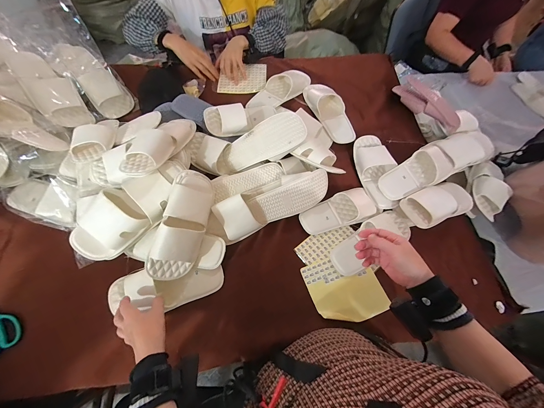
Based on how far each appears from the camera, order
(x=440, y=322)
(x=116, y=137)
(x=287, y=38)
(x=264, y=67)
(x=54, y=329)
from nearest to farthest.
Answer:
(x=440, y=322), (x=54, y=329), (x=116, y=137), (x=264, y=67), (x=287, y=38)

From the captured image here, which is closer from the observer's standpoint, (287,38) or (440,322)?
(440,322)

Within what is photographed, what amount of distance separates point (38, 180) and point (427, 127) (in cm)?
125.7

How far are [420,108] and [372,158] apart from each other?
285mm

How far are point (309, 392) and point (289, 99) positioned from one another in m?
0.764

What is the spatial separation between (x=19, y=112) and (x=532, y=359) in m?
2.369

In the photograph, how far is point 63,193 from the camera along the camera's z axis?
0.582 meters

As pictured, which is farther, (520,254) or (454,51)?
(454,51)

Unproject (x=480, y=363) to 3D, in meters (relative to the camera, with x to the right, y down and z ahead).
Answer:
(0.309, 0.237, 0.342)

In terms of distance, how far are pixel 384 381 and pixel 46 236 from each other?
2.508ft

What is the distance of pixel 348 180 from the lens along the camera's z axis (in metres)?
0.695

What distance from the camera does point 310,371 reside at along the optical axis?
0.324 m

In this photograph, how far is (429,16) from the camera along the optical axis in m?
1.248

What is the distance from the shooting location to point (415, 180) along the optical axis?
0.651 m

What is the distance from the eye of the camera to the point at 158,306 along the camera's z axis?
43.6 centimetres

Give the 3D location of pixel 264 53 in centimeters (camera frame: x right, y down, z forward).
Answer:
(-2.9, -58.4, 89.6)

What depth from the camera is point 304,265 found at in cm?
57.4

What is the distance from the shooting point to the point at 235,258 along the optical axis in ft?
1.873

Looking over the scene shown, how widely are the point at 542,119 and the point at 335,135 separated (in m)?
0.977

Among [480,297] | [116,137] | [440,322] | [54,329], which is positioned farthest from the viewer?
[116,137]

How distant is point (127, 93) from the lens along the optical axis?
2.536 feet

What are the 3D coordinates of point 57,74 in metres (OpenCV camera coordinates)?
(-0.662, -0.399, 0.710)

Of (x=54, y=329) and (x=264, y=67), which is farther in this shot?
(x=264, y=67)
